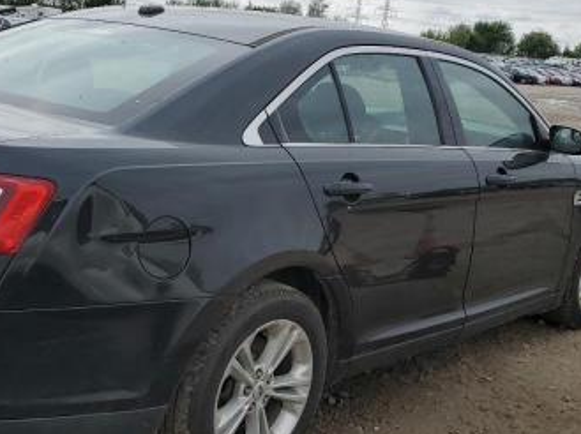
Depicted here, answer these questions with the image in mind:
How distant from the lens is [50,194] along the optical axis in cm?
235

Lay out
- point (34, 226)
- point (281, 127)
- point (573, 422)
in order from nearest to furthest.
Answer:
point (34, 226), point (281, 127), point (573, 422)

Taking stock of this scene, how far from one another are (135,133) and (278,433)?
1.21 meters

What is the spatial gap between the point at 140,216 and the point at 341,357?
4.02ft

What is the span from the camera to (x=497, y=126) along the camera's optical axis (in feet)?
14.6

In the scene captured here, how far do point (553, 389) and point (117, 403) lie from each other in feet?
8.75

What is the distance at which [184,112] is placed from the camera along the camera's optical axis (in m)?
2.90

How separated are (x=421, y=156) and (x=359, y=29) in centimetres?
59

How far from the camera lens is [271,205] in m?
2.94

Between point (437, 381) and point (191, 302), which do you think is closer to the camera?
point (191, 302)

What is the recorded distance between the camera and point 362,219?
332 cm

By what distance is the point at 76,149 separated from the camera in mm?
2475

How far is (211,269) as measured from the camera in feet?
8.90

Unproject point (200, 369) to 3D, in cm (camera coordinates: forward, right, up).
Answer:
(277, -28, -48)

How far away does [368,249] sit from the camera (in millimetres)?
3359

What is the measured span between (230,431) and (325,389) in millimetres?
524

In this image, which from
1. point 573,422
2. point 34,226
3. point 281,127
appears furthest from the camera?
point 573,422

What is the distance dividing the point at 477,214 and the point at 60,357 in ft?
7.20

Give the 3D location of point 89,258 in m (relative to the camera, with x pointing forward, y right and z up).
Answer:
(2.42, -0.55, -0.11)

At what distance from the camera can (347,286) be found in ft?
10.8

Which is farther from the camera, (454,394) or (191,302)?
(454,394)

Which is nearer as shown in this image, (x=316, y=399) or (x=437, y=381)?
(x=316, y=399)

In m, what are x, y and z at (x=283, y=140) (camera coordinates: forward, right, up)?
(3.13, -0.03, 0.27)
